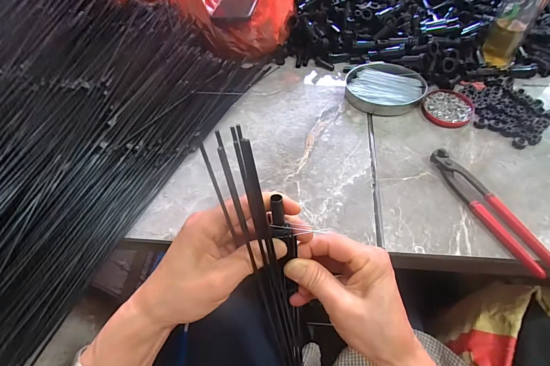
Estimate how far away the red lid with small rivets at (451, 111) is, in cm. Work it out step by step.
Edges: (420, 108), (474, 108)
Physical size ~ 9.2 cm
Apparent size = 474 - 420 = 54 px
Focal length ~ 310 px
Distance from the camera = focal length * physical size / apparent size = 310 * 9.2 / 54 = 52.8 cm
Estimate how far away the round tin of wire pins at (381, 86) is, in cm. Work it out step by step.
Edges: (345, 78), (427, 93)
Physical size ~ 14.6 cm
Apparent size = sqrt((427 - 345)**2 + (93 - 78)**2) = 83 px
Distance from the camera = focal length * physical size / apparent size = 310 * 14.6 / 83 = 54.5 cm
